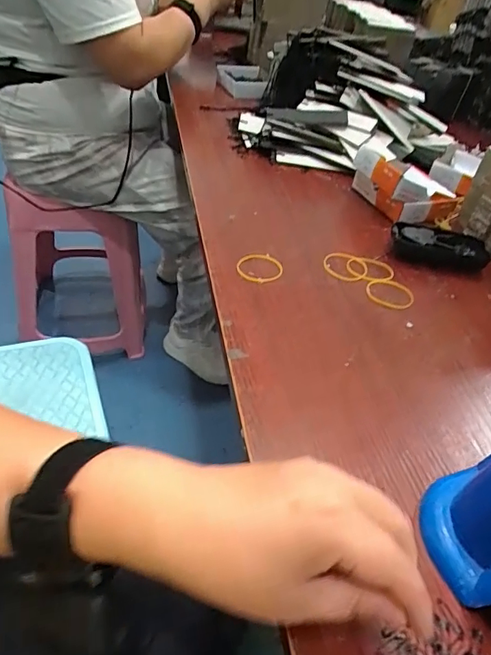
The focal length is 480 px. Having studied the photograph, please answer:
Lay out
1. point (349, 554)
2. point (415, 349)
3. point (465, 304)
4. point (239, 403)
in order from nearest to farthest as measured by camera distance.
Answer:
point (349, 554) → point (239, 403) → point (415, 349) → point (465, 304)

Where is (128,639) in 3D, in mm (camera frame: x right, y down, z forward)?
(-76, 202, 311)

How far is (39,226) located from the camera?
1.090 m

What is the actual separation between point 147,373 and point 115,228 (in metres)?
0.508

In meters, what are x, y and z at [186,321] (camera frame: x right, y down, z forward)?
(-0.159, -0.016, 1.286)

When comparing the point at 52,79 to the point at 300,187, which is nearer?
the point at 300,187

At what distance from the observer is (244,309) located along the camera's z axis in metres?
0.446

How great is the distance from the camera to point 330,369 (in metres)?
0.400

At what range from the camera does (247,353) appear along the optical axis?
40.0cm

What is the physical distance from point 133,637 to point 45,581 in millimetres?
97

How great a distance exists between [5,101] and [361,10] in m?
0.967

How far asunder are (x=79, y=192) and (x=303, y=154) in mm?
518

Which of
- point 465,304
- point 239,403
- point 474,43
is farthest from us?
point 474,43

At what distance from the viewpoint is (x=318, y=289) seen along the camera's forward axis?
0.483m

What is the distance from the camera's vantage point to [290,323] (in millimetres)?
434

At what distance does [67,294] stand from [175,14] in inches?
41.44

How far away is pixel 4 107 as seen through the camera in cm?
94.2

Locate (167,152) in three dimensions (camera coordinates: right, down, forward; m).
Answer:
(-0.162, -0.365, 0.997)

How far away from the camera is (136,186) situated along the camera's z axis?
3.260 feet

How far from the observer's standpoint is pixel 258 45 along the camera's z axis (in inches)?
42.44

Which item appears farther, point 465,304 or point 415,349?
point 465,304

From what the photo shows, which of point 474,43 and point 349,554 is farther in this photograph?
point 474,43

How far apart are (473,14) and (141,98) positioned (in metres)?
0.720
